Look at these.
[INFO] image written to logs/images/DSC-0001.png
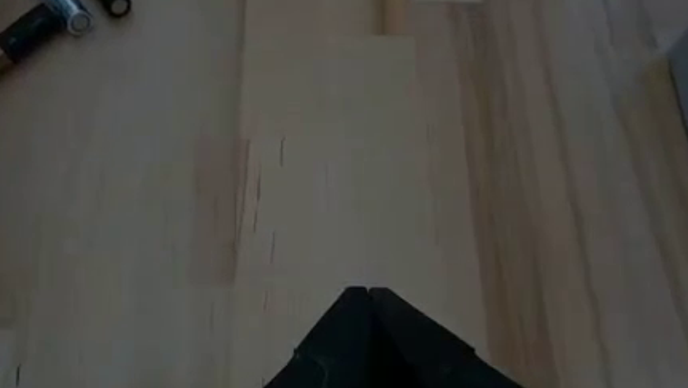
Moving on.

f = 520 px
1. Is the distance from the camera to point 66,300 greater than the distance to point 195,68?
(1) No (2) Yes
1
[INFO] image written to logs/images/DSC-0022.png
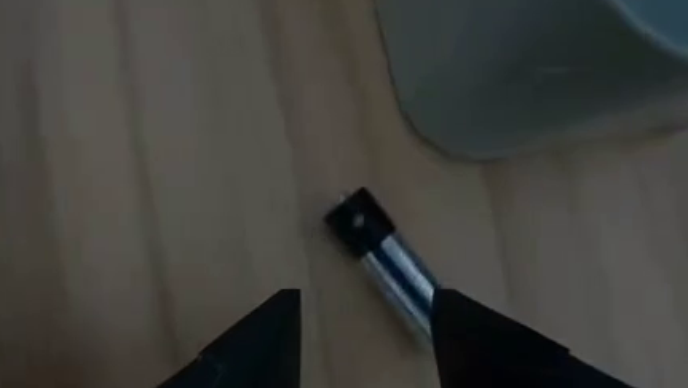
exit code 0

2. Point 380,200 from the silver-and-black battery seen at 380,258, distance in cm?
1.6 cm
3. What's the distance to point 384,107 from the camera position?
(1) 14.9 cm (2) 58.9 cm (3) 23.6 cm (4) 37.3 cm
1
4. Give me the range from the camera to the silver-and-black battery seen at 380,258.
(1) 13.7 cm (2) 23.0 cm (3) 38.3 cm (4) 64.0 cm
1
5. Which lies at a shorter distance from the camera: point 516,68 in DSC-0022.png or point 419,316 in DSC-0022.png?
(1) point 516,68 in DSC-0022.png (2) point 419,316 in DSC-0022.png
1
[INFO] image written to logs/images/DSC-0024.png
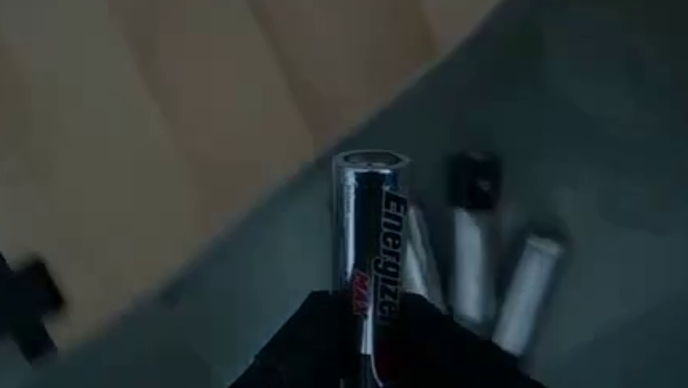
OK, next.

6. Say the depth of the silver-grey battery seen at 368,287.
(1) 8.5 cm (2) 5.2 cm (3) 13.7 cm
1
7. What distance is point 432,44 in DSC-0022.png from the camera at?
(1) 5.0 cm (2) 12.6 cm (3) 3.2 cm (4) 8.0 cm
2
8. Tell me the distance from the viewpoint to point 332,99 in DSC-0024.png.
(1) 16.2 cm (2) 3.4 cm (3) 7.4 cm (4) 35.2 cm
1
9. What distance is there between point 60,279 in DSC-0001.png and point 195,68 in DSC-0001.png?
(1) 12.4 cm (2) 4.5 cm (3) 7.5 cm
1
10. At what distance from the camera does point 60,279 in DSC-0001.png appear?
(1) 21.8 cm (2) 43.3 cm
1
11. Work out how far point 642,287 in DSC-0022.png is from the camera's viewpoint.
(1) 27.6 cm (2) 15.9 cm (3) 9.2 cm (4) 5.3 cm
2
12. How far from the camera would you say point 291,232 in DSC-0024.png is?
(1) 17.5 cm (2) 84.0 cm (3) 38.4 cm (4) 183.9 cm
1
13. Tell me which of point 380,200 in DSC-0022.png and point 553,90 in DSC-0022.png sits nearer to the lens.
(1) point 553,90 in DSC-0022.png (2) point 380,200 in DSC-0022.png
1
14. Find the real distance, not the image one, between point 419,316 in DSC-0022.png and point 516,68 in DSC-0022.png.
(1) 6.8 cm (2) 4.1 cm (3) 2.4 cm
1
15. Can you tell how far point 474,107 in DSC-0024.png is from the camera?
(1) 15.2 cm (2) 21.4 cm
1
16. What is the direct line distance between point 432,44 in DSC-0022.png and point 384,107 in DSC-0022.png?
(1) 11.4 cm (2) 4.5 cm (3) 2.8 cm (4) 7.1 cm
3
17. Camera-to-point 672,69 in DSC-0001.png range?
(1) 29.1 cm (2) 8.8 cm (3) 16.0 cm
1
